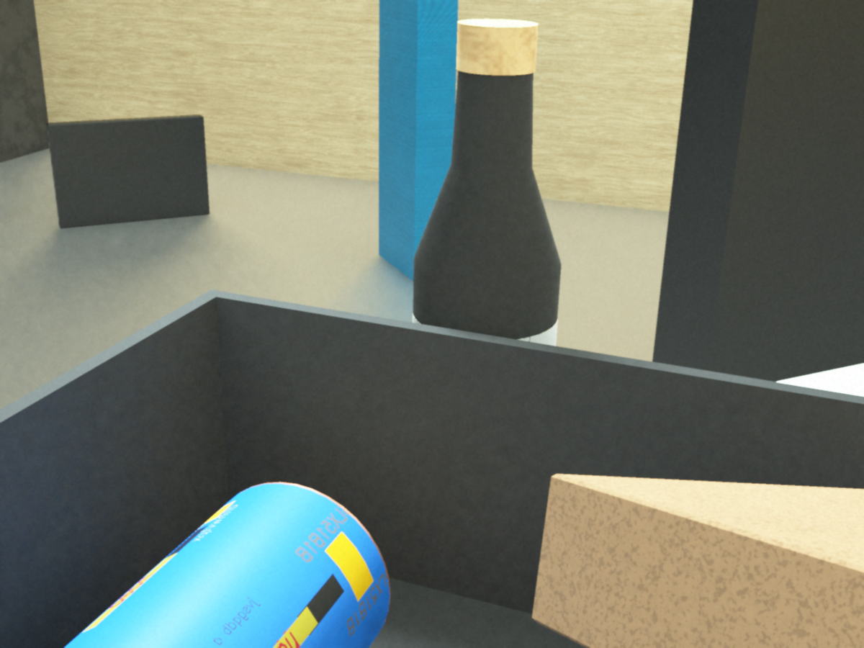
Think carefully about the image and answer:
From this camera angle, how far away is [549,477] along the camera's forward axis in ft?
1.271

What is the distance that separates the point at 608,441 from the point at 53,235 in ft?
10.287

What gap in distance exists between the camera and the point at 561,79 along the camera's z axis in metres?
3.607

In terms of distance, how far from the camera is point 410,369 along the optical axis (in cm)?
39.3

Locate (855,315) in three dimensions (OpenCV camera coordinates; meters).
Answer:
(0.801, -0.016, 1.905)

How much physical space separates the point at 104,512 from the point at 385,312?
2.288m

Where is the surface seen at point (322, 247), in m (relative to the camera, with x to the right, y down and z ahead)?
(-0.346, -0.241, 3.167)

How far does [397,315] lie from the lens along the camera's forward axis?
103.89 inches

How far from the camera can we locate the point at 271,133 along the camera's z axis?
4.052 m

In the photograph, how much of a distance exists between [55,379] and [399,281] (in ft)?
8.353

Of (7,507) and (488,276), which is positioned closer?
(7,507)

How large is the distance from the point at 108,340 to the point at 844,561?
242.6cm

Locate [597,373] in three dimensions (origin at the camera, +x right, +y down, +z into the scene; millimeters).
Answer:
(60, 18, 365)

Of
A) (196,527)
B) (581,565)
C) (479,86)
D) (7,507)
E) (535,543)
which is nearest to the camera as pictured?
(581,565)

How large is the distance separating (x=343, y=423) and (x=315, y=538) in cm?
11.5

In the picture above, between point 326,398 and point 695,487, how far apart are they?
20.3cm

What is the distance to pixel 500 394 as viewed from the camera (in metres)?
0.383

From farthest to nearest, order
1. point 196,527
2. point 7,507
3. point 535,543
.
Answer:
point 196,527, point 535,543, point 7,507

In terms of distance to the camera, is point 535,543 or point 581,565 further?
point 535,543

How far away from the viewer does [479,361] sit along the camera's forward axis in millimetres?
381

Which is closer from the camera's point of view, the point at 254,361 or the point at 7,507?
the point at 7,507

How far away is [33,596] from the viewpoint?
0.336 m

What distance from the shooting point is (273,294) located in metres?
2.765
